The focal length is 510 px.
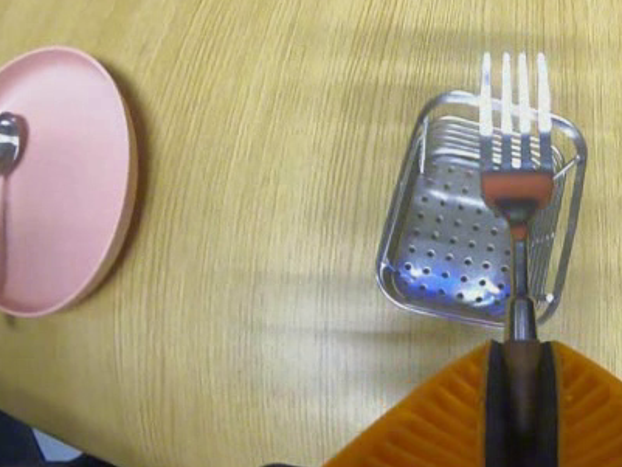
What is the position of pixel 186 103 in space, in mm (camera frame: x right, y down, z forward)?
(-93, -97, 347)

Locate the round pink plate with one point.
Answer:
[53,185]

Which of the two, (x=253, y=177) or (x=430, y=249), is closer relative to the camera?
(x=430, y=249)

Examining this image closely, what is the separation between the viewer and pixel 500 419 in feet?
0.327

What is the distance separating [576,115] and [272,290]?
9.16 inches

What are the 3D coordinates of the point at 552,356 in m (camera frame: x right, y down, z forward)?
(0.060, 0.039, 0.121)

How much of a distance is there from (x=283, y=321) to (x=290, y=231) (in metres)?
0.063

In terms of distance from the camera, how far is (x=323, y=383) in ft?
0.987

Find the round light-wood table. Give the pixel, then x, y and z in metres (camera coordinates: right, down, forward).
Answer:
(293, 30), at (-0.021, -0.161, 0.340)

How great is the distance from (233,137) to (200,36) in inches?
3.94

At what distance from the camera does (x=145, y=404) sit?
0.328m

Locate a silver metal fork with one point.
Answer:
(515, 146)

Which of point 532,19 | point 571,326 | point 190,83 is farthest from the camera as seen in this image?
point 190,83

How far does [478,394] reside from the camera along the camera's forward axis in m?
0.113

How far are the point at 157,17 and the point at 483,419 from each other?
39.2cm

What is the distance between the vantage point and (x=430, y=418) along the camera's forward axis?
10.7 cm

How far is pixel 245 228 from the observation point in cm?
32.3

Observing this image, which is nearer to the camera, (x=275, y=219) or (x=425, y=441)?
(x=425, y=441)

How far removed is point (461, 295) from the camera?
0.277 meters

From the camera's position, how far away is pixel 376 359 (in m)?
0.295
